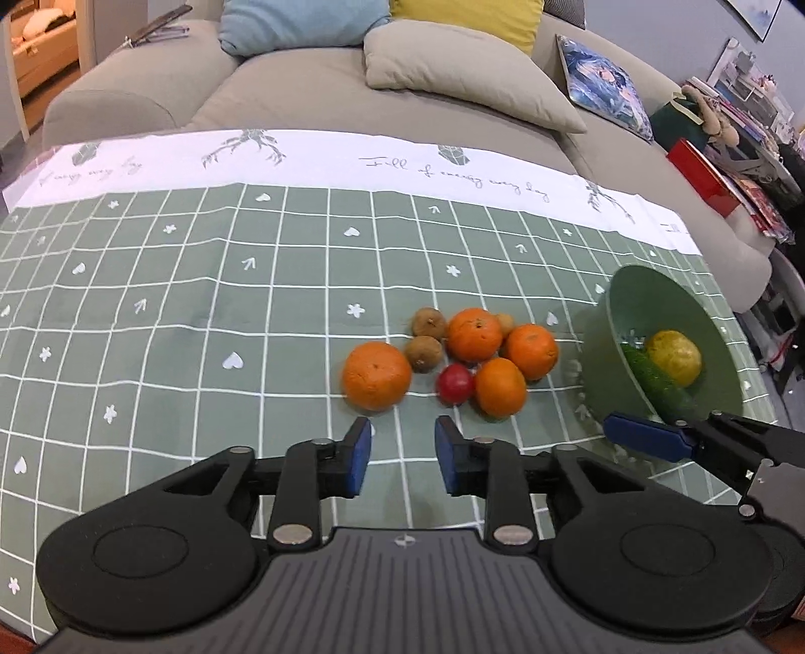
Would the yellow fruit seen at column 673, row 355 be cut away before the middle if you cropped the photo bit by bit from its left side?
No.
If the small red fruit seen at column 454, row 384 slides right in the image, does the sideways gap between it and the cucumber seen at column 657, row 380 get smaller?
Yes.
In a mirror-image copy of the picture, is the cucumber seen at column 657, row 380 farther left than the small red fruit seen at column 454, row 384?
Yes.
